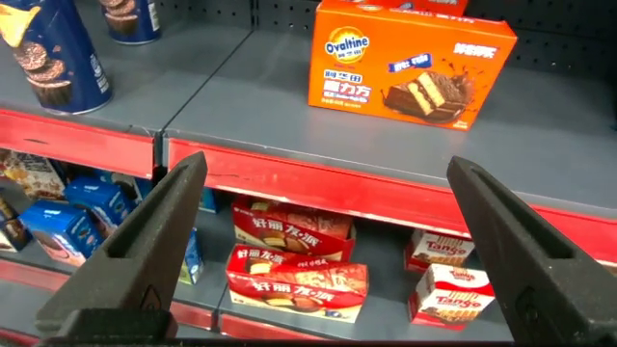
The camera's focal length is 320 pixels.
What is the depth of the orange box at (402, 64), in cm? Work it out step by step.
Actual size ≈ 17.6 cm
Edge pixels: (312, 52), (495, 77)
Size in the image = sqrt((495 - 312)^2 + (77 - 52)^2) = 185 px
Depth = focal length * actual size / size in the image = 320 * 17.6 / 185 = 30.4 cm
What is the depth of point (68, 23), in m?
0.277
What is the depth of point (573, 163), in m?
0.311
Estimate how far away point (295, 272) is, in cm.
52.5
